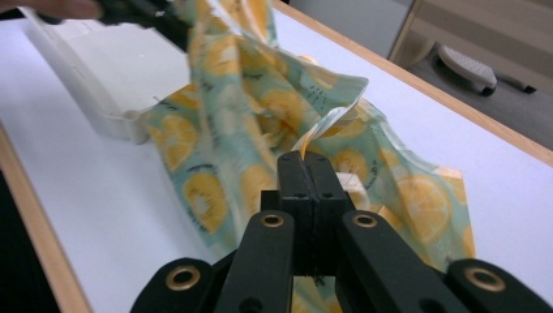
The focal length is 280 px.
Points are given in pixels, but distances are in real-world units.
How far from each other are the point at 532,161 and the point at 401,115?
0.180 metres

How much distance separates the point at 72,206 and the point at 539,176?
533 mm

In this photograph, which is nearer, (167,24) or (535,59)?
(167,24)

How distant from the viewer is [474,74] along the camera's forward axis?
162.5 cm

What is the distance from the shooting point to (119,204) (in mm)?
263

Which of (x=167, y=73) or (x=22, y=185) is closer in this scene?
(x=22, y=185)

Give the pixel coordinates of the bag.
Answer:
(274, 118)

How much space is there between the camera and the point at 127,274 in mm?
225

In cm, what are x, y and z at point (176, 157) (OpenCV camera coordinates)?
(-8.2, 0.1, 23.4)

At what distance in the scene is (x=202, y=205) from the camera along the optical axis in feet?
0.692

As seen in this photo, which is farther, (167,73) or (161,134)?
(167,73)

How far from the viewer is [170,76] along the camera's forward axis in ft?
1.292

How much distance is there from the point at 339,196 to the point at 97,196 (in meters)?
0.265

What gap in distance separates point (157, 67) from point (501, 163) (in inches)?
19.14

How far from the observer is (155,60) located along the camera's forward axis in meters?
0.414

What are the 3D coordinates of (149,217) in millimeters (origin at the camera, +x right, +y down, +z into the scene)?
(-116, 56, 258)

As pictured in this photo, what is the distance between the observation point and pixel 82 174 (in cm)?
27.9

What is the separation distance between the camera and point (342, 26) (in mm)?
1603

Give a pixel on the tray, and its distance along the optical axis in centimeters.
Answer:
(104, 78), 37.2 centimeters
